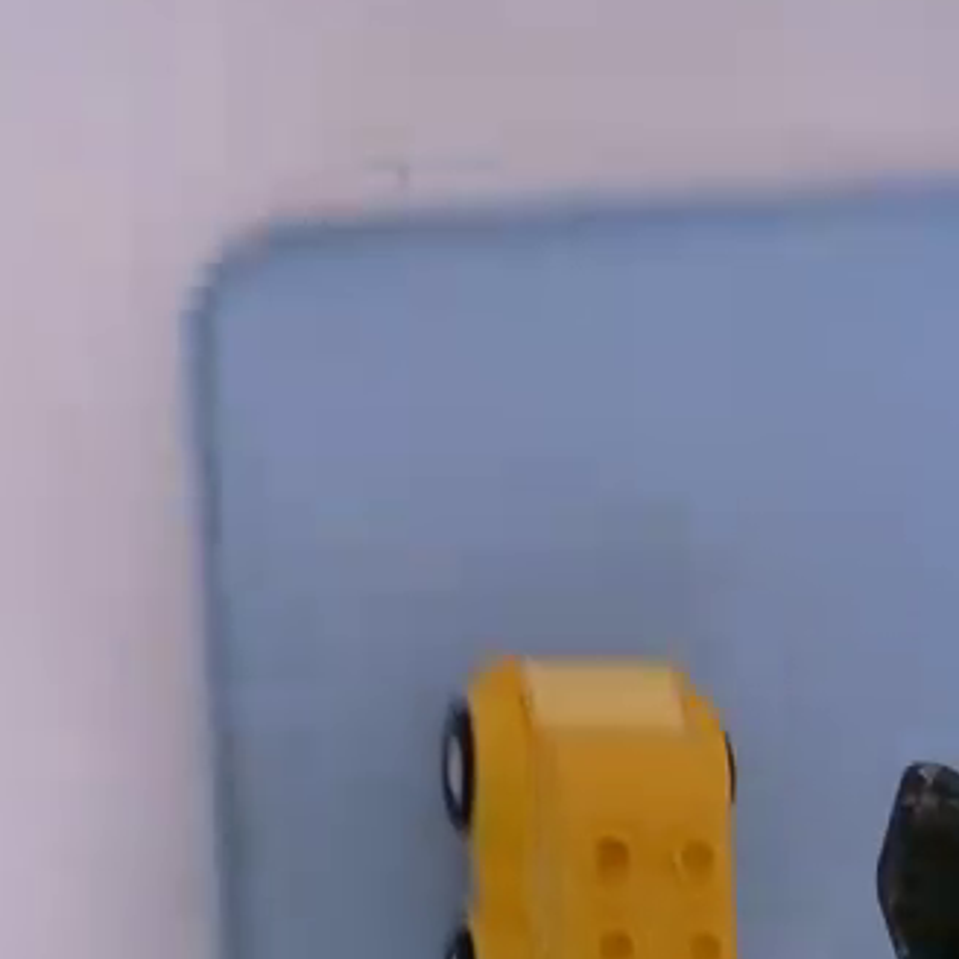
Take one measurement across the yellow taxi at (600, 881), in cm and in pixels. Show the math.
Real span ≈ 4.7 cm
Edge pixels: (472, 881), (732, 881)
Span in the image = 732 - 472 = 260 px
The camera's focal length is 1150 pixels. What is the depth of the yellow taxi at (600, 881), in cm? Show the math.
Depth = focal length · real span / span in the image = 1150 · 4.7 / 260 = 20.8 cm
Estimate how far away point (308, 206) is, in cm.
29.9
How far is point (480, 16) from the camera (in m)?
0.32
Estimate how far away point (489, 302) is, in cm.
29.3
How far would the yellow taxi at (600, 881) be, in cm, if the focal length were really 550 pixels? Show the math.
Depth = focal length · real span / span in the image = 550 · 4.7 / 260 = 9.9 cm
